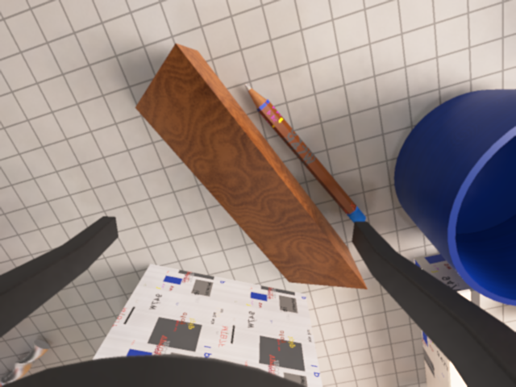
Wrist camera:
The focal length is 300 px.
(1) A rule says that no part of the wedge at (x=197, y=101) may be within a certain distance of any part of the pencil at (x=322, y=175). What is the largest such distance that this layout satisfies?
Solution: 0.2 inches
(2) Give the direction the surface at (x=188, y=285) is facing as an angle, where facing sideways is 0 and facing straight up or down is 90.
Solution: 0°
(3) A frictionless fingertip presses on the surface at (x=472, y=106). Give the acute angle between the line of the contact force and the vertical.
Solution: 87°
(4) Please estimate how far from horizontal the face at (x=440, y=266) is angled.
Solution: 90°
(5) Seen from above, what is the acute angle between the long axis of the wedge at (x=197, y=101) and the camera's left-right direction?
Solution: 52°
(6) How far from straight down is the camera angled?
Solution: 22°
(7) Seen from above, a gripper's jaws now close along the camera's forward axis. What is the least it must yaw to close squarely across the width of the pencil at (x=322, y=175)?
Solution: 48°
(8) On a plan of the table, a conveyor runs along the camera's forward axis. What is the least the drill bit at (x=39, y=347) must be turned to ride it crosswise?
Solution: 47°
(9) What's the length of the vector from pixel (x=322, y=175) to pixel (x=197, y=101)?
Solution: 2.9 inches
